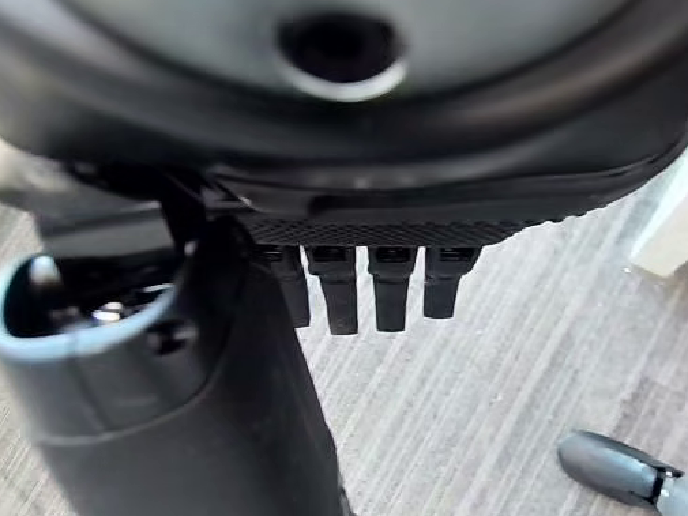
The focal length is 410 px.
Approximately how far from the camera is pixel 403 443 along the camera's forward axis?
2.056 ft

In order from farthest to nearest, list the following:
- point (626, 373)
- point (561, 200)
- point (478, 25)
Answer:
point (626, 373) → point (561, 200) → point (478, 25)

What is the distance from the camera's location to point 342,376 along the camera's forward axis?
69.3 centimetres

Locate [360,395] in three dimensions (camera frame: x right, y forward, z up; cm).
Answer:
(2.8, 67.3, -23.0)

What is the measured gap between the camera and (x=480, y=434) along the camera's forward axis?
584 millimetres

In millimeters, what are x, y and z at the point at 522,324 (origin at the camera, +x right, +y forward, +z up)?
(269, 595, -101)

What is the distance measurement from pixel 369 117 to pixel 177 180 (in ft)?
0.100

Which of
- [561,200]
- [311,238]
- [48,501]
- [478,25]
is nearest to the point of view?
[478,25]

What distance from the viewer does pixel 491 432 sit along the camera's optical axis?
57.9 cm

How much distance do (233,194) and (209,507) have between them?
0.047 meters

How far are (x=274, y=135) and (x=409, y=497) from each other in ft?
2.228

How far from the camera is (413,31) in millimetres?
47

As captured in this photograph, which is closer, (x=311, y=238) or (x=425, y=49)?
(x=425, y=49)

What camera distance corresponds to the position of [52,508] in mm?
702

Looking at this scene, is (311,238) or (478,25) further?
(311,238)

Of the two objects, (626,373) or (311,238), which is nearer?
(311,238)

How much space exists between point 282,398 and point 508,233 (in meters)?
0.057

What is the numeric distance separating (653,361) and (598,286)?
0.121 m

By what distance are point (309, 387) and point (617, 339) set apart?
61.3 cm

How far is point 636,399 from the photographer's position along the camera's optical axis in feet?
1.709

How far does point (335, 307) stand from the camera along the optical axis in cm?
15.6

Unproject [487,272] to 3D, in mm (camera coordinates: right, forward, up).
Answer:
(227, 632, -24)

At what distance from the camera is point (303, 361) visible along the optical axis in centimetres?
8.0
